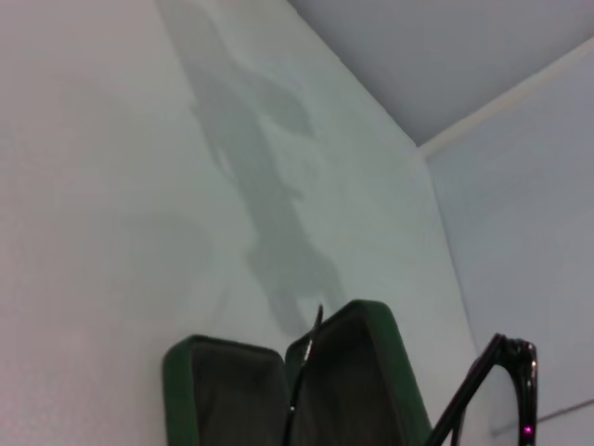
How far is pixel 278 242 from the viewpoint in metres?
0.317

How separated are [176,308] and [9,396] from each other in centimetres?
7.7

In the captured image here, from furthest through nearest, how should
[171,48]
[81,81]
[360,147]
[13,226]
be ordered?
1. [360,147]
2. [171,48]
3. [81,81]
4. [13,226]

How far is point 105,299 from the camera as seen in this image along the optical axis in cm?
20.6

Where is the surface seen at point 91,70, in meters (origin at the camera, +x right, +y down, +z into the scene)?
(-0.097, -0.071, 0.261)

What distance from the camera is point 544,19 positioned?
1.901ft

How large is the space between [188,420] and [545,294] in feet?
1.189

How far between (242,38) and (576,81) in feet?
1.153

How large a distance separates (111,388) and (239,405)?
5.1 cm

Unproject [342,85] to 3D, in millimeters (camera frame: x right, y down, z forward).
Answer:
(39, -136, 549)

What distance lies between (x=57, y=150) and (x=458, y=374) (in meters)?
0.327

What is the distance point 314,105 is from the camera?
0.463 meters

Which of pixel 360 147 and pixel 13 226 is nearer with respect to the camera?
pixel 13 226

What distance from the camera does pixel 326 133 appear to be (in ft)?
1.486

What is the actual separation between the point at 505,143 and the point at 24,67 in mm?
480

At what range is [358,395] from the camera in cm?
22.7

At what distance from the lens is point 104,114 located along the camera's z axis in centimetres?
25.3

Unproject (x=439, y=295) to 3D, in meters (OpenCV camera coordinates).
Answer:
(0.114, 0.060, 0.473)

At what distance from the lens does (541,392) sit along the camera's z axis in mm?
431

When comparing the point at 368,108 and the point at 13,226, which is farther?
the point at 368,108

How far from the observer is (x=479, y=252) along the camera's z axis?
0.536 meters

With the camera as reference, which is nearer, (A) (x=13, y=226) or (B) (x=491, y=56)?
(A) (x=13, y=226)

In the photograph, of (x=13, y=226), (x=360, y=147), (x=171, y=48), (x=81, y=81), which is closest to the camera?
(x=13, y=226)
